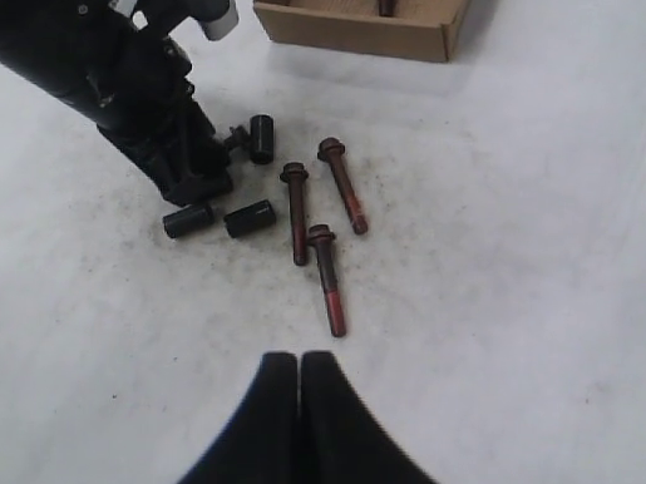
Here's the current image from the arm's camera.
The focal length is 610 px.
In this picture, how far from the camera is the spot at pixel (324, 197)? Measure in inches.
17.0 in
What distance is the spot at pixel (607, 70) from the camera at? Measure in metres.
0.418 m
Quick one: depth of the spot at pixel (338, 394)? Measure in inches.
3.9 in
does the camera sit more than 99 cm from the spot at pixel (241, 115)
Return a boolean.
false
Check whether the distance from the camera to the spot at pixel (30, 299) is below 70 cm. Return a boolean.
true
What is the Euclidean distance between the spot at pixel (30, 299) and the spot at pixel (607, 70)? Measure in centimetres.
44.1 cm
